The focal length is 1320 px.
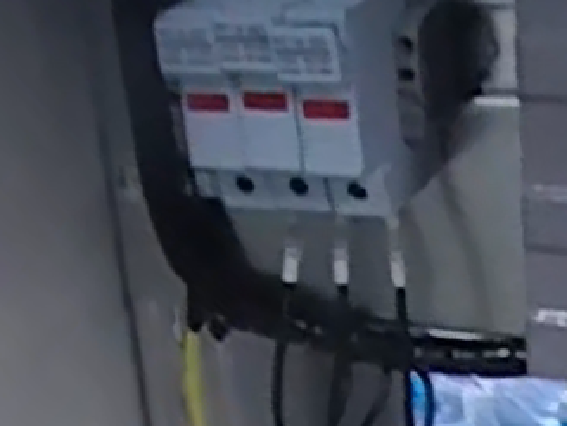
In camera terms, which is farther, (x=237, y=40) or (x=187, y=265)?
(x=187, y=265)

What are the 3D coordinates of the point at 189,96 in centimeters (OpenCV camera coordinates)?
(-2.5, -3.1, 35.7)

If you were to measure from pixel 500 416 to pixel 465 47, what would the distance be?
73.83 inches

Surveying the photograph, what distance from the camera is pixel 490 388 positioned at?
2199 millimetres

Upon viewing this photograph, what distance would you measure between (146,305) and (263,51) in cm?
16.9

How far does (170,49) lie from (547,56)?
10.3 centimetres

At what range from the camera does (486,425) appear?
7.161 feet

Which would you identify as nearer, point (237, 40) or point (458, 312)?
point (237, 40)

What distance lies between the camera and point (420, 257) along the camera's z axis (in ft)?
1.399

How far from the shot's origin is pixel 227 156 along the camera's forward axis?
0.367 m

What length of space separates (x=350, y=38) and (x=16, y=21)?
0.474ft

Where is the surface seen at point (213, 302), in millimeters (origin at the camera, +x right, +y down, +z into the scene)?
(-24, 30, 450)

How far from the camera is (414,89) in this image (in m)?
0.361

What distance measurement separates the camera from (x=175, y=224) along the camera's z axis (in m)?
0.439

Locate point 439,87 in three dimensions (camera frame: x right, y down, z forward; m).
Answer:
(0.044, -0.036, 0.372)

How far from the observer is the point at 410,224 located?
0.419m

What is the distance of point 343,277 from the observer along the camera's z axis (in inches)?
15.55

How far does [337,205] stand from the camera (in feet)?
1.200

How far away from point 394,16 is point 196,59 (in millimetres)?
55

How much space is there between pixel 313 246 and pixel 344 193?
43 mm
